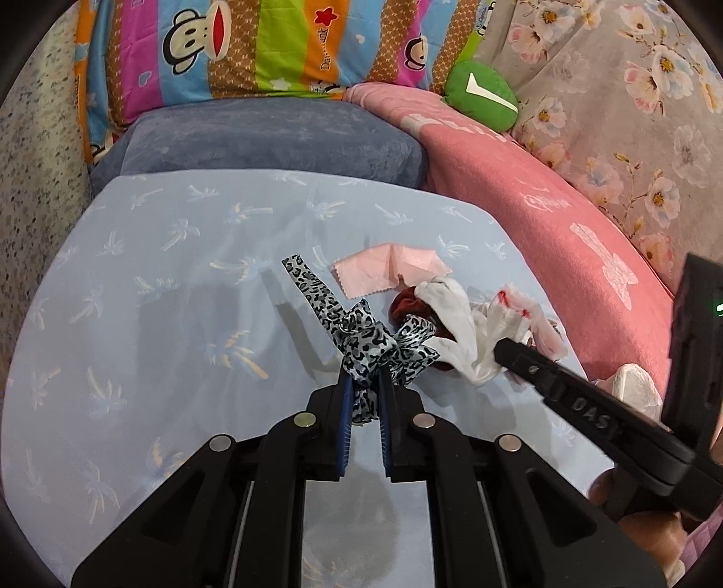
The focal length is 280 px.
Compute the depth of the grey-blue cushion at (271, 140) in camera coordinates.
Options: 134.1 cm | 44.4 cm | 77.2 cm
44.4 cm

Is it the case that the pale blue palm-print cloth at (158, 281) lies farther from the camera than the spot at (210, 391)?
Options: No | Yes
Yes

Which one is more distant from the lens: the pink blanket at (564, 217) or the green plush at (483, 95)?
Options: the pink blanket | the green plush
the green plush

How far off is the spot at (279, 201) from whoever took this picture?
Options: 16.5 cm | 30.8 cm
30.8 cm

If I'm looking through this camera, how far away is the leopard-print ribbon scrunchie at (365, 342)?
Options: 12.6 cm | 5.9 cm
12.6 cm

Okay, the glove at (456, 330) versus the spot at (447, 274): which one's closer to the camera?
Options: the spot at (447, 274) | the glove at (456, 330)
the glove at (456, 330)

